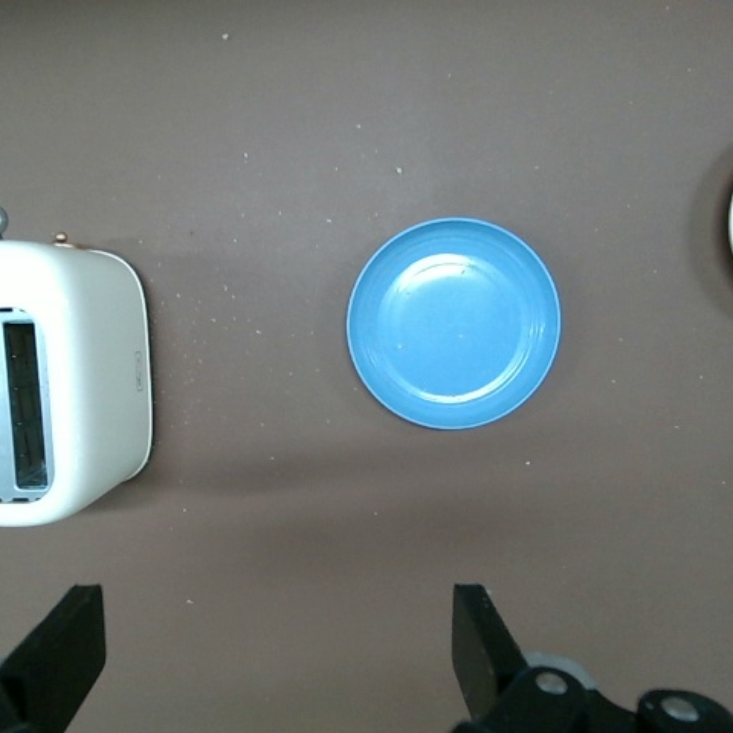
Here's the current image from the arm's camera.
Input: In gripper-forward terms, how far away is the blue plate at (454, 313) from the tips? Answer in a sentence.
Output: Moving straight along its axis, the tool tip reaches the level of the blue plate at (454, 313) after 41.2 centimetres.
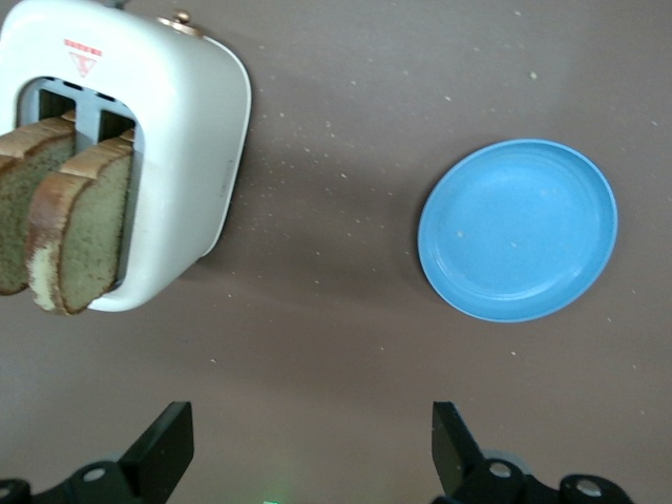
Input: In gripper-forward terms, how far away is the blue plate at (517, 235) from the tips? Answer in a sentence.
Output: Moving straight along its axis, the tool tip reaches the level of the blue plate at (517, 235) after 27.6 centimetres.
